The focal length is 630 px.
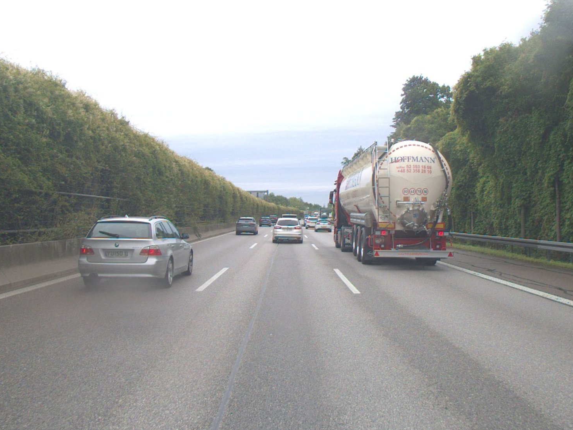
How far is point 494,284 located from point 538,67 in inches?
524

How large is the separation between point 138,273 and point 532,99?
782 inches

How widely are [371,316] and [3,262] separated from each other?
7.95m

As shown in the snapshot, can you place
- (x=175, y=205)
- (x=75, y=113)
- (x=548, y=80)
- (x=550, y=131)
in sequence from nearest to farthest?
(x=75, y=113)
(x=548, y=80)
(x=550, y=131)
(x=175, y=205)

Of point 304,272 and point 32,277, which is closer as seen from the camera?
point 32,277

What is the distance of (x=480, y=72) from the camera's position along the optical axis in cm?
2877

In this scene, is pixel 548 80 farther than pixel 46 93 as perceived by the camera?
Yes

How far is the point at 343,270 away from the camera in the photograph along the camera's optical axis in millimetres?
18301

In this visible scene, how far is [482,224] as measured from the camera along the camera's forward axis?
3719 centimetres

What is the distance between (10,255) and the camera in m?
13.5

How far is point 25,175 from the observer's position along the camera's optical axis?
14647 millimetres

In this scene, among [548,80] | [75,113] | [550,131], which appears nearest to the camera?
[75,113]

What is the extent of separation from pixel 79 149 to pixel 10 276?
6.72 metres

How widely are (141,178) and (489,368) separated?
22.6 meters

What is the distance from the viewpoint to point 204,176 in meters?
45.9

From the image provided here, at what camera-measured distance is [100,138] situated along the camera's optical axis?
21.1m

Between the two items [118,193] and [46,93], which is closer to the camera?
[46,93]

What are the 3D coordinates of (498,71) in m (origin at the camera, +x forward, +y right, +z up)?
(28.22, 9.59, 6.19)

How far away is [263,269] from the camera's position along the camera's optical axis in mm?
18496

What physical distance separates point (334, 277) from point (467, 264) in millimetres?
6804

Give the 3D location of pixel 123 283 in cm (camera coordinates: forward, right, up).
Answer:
(1125, -289, -116)

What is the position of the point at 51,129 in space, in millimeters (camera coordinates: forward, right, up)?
(16769, -6189, 2141)

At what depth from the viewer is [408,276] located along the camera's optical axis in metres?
16.7
